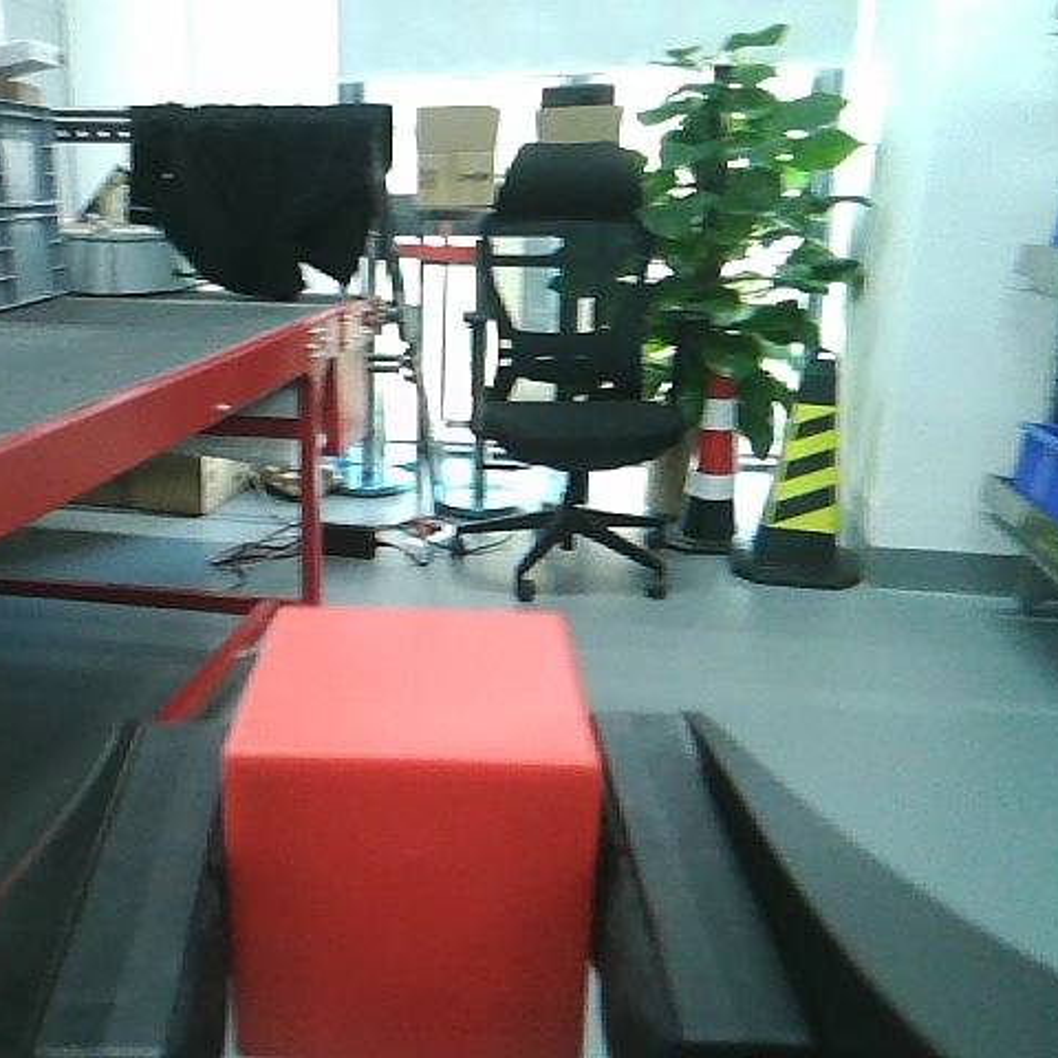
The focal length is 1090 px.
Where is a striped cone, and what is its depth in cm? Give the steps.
Location: (792, 552)
Edge pixels: (795, 402), (795, 585)
Apparent size = 585 - 402 = 183 px
Actual size ≈ 49.2 cm
Distance = focal length × actual size / apparent size = 1090 × 49.2 / 183 = 293.0 cm
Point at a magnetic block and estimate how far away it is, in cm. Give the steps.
Location: (411, 754)
Edge pixels: (225, 833), (596, 833)
Apparent size = 596 - 225 = 371 px
Actual size ≈ 3.2 cm
Distance = focal length × actual size / apparent size = 1090 × 3.2 / 371 = 9.4 cm
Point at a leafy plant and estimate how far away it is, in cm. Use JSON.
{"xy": [735, 210], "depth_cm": 305.2}
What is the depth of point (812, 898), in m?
0.077
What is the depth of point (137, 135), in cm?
256.6
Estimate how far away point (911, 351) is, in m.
2.750
